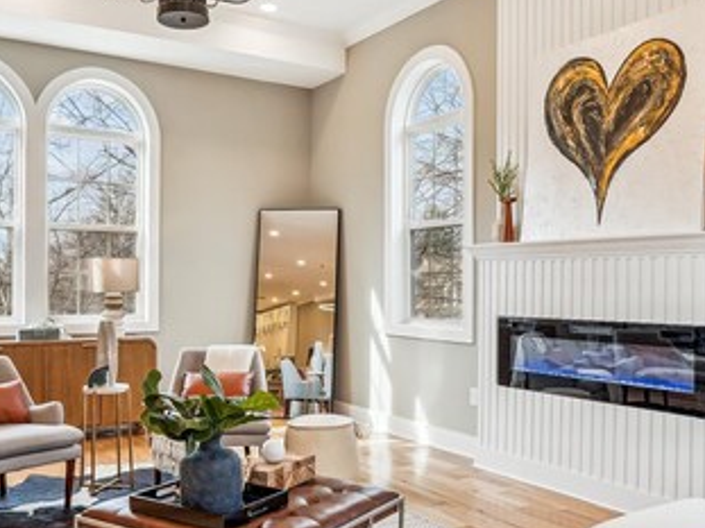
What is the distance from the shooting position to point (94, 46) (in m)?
5.82

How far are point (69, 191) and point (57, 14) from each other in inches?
53.1

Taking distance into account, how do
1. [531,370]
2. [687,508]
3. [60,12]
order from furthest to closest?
1. [60,12]
2. [531,370]
3. [687,508]

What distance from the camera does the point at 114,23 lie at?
546cm

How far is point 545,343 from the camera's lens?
170 inches

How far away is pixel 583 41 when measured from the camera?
4.30 metres

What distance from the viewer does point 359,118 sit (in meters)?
6.35

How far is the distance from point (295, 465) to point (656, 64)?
9.08 feet

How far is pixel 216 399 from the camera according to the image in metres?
2.39

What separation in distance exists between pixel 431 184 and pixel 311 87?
6.26ft

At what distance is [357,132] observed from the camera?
6377 millimetres

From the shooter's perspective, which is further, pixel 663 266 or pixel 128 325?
pixel 128 325

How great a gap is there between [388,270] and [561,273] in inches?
75.2

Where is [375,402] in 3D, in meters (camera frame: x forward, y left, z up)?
(6.04, -0.19, -1.16)

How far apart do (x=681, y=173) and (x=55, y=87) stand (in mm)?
4557

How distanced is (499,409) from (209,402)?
268 centimetres

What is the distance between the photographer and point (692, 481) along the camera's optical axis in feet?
11.5

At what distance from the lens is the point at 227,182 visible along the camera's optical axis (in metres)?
6.58

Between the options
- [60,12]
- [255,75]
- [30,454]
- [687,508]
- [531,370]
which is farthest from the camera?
[255,75]

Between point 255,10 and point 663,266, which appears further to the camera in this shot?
point 255,10

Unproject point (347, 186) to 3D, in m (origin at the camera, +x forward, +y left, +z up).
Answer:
(6.48, 0.04, 0.67)

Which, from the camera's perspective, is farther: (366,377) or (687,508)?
(366,377)

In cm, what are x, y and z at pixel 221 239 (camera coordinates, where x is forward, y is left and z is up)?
(653, 117, 21)
